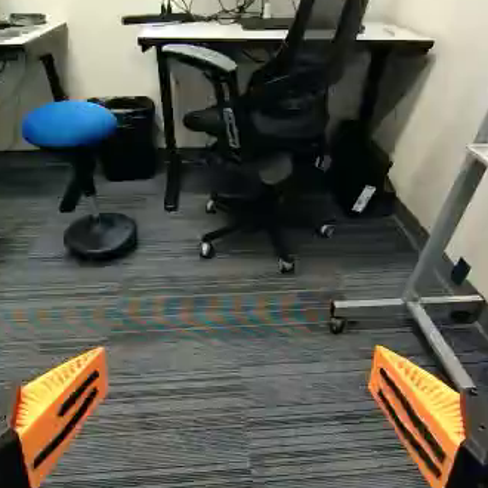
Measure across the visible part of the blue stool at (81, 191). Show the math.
Real size ~ 62.3 cm
Edge pixels: (64, 101), (95, 260)
Apparent size = sqrt((95 - 64)**2 + (260 - 101)**2) = 162 px
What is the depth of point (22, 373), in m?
1.156
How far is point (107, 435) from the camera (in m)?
1.007
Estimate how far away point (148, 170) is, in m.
2.206
